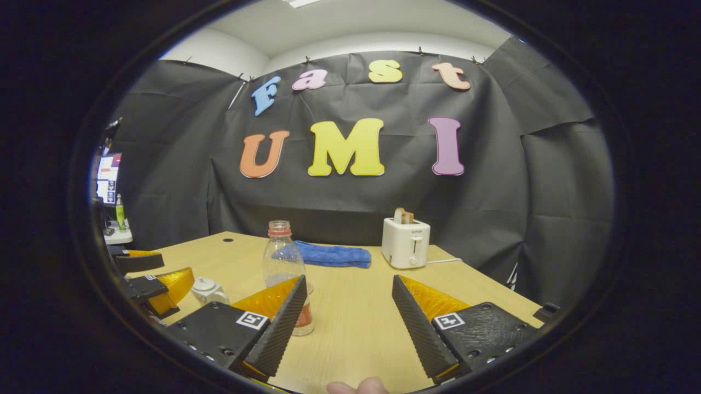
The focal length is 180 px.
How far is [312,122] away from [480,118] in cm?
87.8

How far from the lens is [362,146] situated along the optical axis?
0.782 meters

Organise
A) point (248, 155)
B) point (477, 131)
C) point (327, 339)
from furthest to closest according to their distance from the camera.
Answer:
point (248, 155), point (477, 131), point (327, 339)

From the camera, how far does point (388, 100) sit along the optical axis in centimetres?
73.0

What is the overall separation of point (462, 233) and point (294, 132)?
3.302ft

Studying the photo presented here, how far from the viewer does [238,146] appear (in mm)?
888

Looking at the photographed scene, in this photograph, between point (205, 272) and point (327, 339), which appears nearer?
point (327, 339)

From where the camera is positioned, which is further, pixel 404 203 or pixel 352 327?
pixel 404 203

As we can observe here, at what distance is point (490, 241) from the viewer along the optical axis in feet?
2.190

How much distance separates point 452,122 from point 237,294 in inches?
43.55

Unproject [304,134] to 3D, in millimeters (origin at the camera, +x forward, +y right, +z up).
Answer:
(823, -223, 459)

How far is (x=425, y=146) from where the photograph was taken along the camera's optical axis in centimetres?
71.6

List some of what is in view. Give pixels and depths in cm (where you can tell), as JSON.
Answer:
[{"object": "white toaster", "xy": [406, 242], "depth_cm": 53.4}, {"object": "bottle", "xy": [285, 263], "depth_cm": 22.3}, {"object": "teapot", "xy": [208, 289]}]

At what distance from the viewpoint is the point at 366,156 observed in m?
0.784

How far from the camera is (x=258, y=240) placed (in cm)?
81.4

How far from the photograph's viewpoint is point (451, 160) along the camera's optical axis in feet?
2.268

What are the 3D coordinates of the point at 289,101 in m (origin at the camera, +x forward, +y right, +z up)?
(0.820, -0.338, 0.743)

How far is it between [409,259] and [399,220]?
16.9cm
